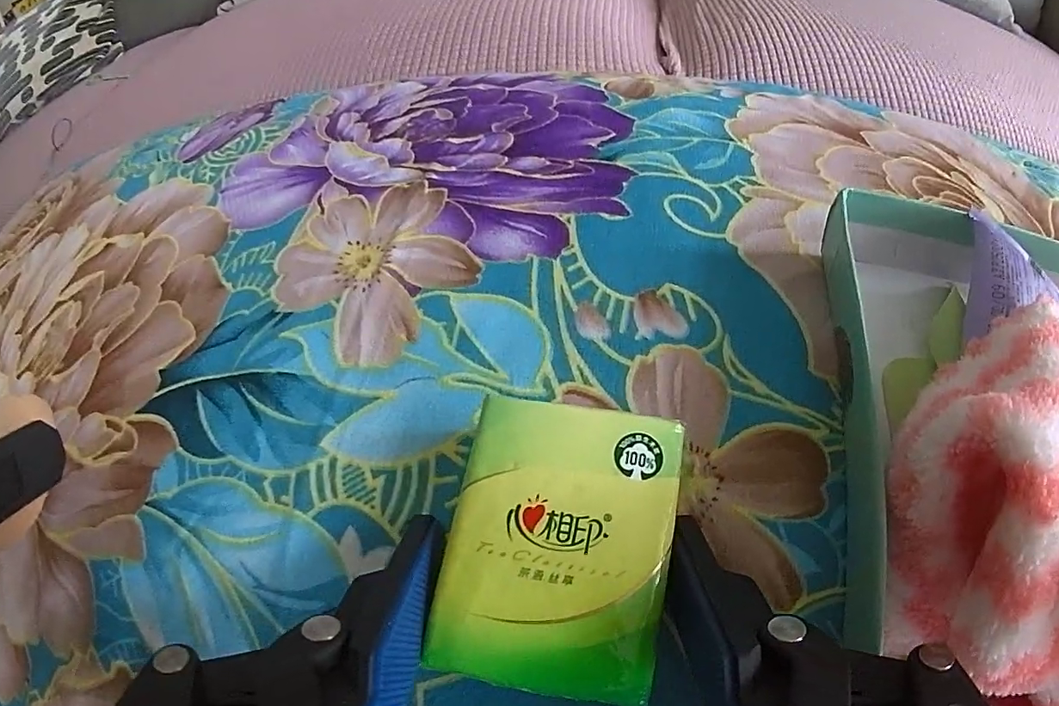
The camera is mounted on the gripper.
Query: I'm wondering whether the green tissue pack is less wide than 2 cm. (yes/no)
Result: No.
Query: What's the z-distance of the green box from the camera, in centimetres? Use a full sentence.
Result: From the lens, the green box is about 12.4 cm away.
